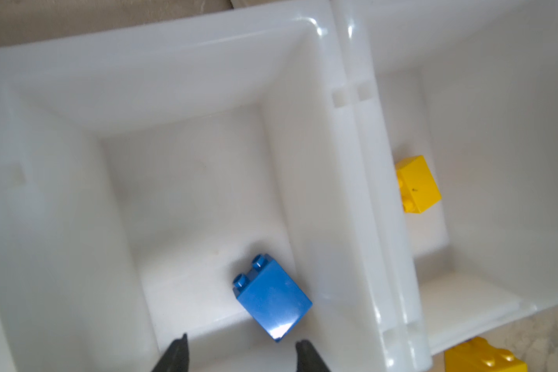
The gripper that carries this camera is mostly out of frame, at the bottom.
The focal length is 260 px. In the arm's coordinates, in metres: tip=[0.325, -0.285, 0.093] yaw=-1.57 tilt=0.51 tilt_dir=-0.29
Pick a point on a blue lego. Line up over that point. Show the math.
Blue lego: at (268, 291)
Where the gripper would land: (222, 295)
Gap right in the picture ≈ 0.026 m
Gap up in the picture ≈ 0.005 m
Picture right, in the arm's axes = (cos(yaw), sin(yaw)) = (cos(-1.57), sin(-1.57)) = (0.001, -1.000)
Picture up, in the arm's axes = (-sin(yaw), cos(yaw)) = (1.000, 0.001)
Move = gap right × picture right + gap up × picture up = 0.026 × (0.001, -1.000) + 0.005 × (1.000, 0.001) = (0.005, -0.026) m
Target = tip + move = (0.325, -0.285) + (0.005, -0.026) = (0.330, -0.311) m
Distance to move = √(0.005² + (-0.026)²) = 0.026 m
Already lined up (within 0.02 m)? 0.026 ≥ 0.02, so no
